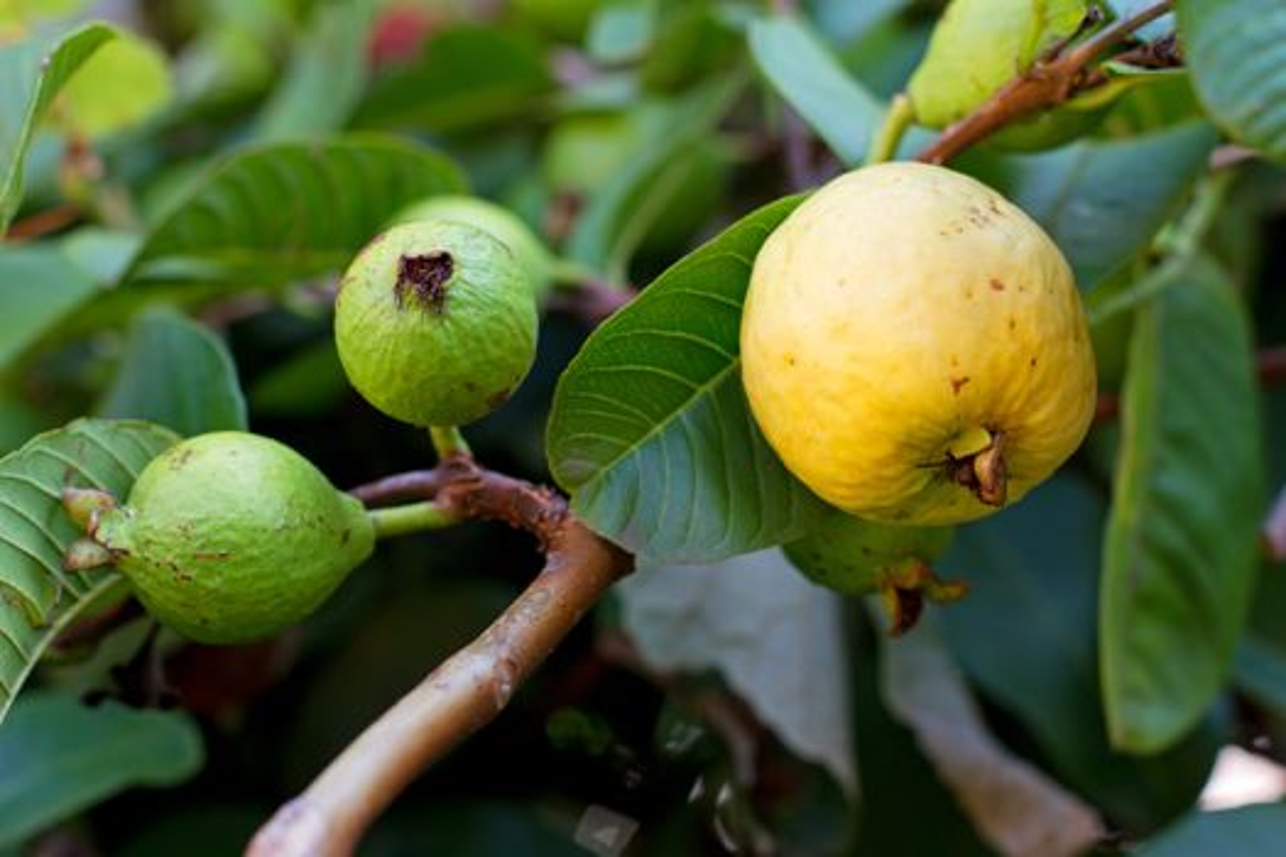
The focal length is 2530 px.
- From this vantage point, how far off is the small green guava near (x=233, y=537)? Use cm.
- 40.2 centimetres
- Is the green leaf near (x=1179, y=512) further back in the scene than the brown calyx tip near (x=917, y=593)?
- yes
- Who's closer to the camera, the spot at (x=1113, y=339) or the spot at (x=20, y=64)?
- the spot at (x=20, y=64)
